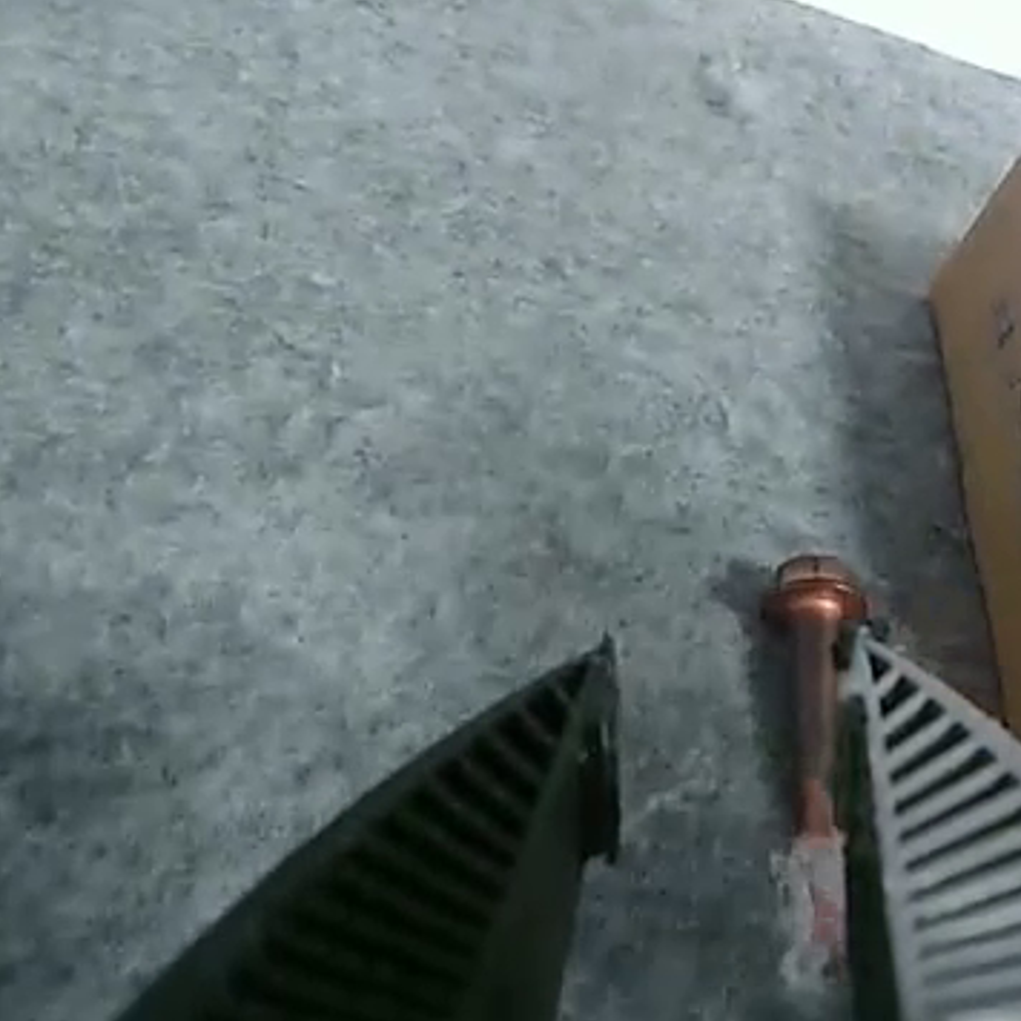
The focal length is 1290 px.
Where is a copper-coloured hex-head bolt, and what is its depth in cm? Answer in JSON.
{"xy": [810, 597], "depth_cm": 25.7}
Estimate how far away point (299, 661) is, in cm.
21.6
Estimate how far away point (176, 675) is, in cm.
20.7
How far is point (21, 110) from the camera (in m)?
0.285
